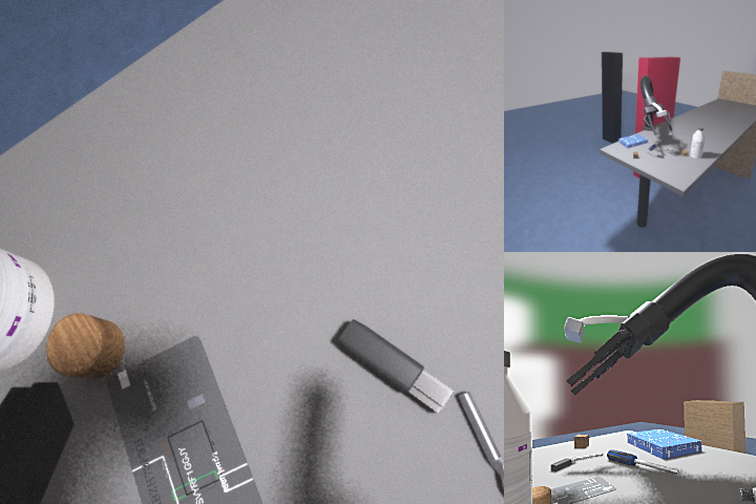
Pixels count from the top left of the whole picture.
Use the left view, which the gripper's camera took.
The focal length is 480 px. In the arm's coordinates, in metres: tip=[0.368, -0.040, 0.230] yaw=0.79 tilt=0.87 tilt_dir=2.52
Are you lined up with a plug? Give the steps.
Plug: at (395, 365)
Going straight down, the gripper lands at: (345, 400)
Offset right in the picture ≈ 0.023 m
Offset up in the picture ≈ 0.013 m
Picture right, in the arm's axes = (cos(yaw), sin(yaw)) = (cos(0.79), sin(0.79)) = (0.704, 0.710)
Picture up, in the arm's axes = (-sin(yaw), cos(yaw)) = (-0.710, 0.704)
Move = offset right · picture right + offset up · picture up = 0.023 · (0.704, 0.710) + 0.013 · (-0.710, 0.704) = (0.007, 0.025) m
Goal = tip + move = (0.368, -0.040) + (0.007, 0.025) = (0.375, -0.015) m
Length of the move = √(0.007² + 0.025²) = 0.026 m
Lined up (within 0.02 m)? 0.026 ≥ 0.02, so no
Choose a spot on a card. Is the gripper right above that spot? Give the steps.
Card: at (180, 430)
Going straight down, the gripper lands at: (345, 400)
Offset right in the picture ≈ -0.080 m
Offset up in the picture ≈ -0.012 m
Picture right, in the arm's axes = (cos(yaw), sin(yaw)) = (cos(0.79), sin(0.79)) = (0.704, 0.710)
Picture up, in the arm's axes = (-sin(yaw), cos(yaw)) = (-0.710, 0.704)
Move = offset right · picture right + offset up · picture up = -0.080 · (0.704, 0.710) + (-0.012) · (-0.710, 0.704) = (-0.048, -0.065) m
Goal = tip + move = (0.368, -0.040) + (-0.048, -0.065) = (0.320, -0.105) m
Length of the move = √((-0.048)² + (-0.065)²) = 0.081 m
Lined up (within 0.02 m)? 0.081 ≥ 0.02, so no
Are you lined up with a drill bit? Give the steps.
Drill bit: at (488, 445)
Going straight down, the gripper lands at: (345, 400)
Offset right in the picture ≈ 0.057 m
Offset up in the picture ≈ -0.019 m
Picture right, in the arm's axes = (cos(yaw), sin(yaw)) = (cos(0.79), sin(0.79)) = (0.704, 0.710)
Picture up, in the arm's axes = (-sin(yaw), cos(yaw)) = (-0.710, 0.704)
Move = offset right · picture right + offset up · picture up = 0.057 · (0.704, 0.710) + (-0.019) · (-0.710, 0.704) = (0.054, 0.027) m
Goal = tip + move = (0.368, -0.040) + (0.054, 0.027) = (0.422, -0.013) m
Length of the move = √(0.054² + 0.027²) = 0.060 m
Lined up (within 0.02 m)? 0.060 ≥ 0.02, so no
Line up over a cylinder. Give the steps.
Cylinder: at (85, 346)
Going straight down, the gripper lands at: (345, 400)
Offset right in the picture ≈ -0.119 m
Offset up in the picture ≈ 0.027 m
Picture right, in the arm's axes = (cos(yaw), sin(yaw)) = (cos(0.79), sin(0.79)) = (0.704, 0.710)
Picture up, in the arm's axes = (-sin(yaw), cos(yaw)) = (-0.710, 0.704)
Move = offset right · picture right + offset up · picture up = -0.119 · (0.704, 0.710) + 0.027 · (-0.710, 0.704) = (-0.103, -0.065) m
Goal = tip + move = (0.368, -0.040) + (-0.103, -0.065) = (0.265, -0.105) m
Length of the move = √((-0.103)² + (-0.065)²) = 0.122 m
Lined up before moving (within 0.02 m)? 0.122 ≥ 0.02, so no
